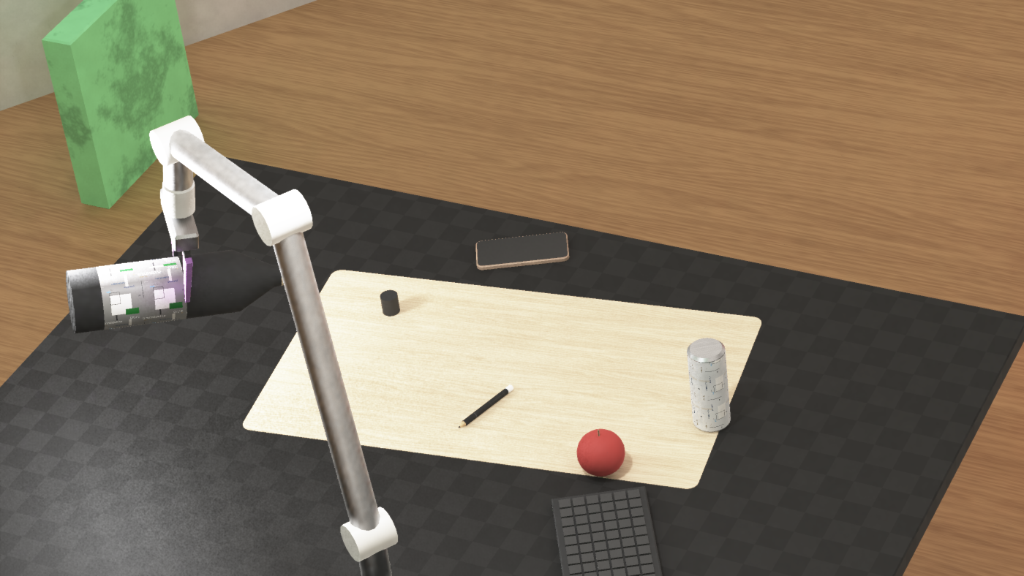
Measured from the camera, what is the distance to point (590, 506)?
3.82 metres

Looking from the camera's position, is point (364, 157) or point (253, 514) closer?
point (253, 514)

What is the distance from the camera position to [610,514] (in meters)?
3.80

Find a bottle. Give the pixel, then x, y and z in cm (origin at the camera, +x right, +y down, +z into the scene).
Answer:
(165, 289), at (-47.9, 0.3, 388.5)

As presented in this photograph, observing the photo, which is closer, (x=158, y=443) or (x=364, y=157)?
(x=158, y=443)

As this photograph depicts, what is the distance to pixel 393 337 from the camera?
4.19m

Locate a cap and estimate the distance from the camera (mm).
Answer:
[390,302], 4216 mm

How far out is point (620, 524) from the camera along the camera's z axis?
3.79 meters

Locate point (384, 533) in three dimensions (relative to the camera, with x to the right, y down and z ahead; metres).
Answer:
(-0.164, 0.315, 3.605)

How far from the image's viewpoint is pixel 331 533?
3858 mm

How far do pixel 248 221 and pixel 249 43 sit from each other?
78.14 inches

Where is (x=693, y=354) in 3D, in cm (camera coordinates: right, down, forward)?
(25.0, 9.1, 387.0)

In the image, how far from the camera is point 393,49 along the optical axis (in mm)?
6309

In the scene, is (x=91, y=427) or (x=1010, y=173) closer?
(x=91, y=427)

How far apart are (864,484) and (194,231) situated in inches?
38.34

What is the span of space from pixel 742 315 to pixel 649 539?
1.672 ft

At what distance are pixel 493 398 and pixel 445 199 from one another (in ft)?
5.97

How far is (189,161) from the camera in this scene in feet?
12.03

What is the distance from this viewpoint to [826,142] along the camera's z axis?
229.89 inches
